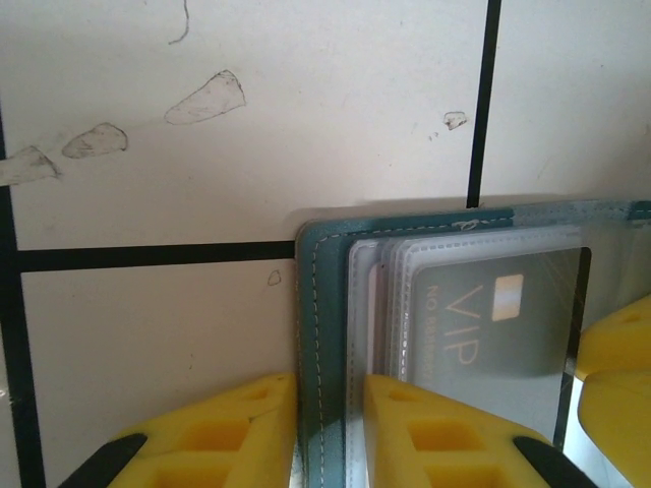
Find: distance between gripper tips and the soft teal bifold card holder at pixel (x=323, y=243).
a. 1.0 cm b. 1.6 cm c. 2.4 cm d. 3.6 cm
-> d
